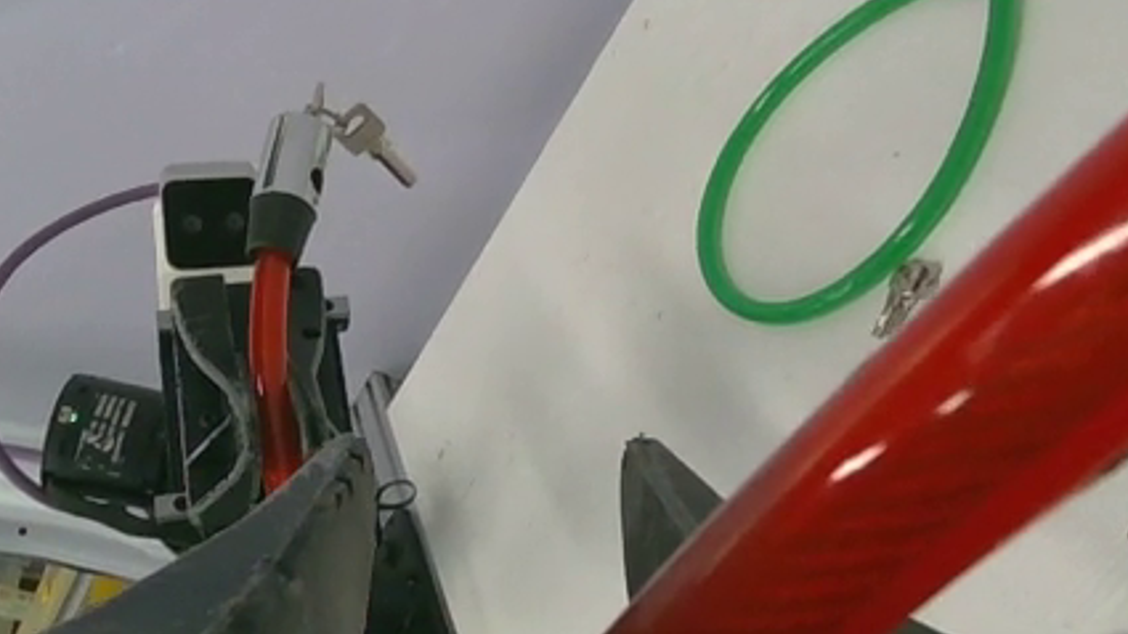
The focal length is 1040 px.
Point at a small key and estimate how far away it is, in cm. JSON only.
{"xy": [903, 282], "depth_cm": 50.3}
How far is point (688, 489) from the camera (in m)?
0.116
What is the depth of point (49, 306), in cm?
92.1
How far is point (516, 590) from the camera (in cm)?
69.5
